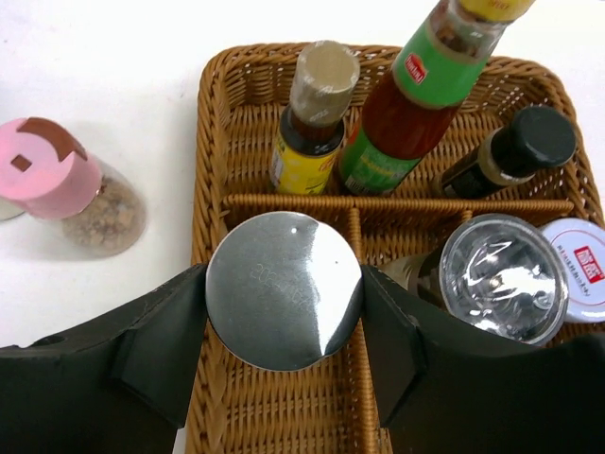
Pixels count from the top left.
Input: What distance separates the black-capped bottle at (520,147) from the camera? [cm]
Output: about 21.7 cm
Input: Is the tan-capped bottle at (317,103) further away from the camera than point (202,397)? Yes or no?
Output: no
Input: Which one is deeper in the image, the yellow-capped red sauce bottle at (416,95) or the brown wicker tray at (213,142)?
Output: the brown wicker tray
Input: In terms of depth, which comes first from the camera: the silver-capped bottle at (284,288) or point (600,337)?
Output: point (600,337)
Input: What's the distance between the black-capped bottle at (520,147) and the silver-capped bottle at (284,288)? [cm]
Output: about 17.8 cm
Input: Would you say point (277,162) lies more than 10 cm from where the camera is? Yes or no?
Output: yes
